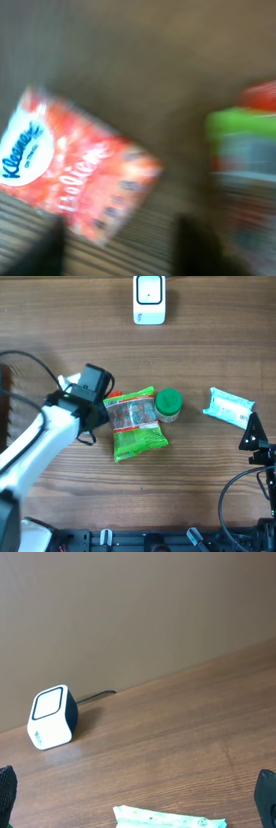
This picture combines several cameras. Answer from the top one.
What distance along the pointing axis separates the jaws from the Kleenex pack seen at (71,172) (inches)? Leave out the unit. 1.3
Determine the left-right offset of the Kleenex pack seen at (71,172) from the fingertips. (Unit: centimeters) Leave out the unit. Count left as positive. 2.6
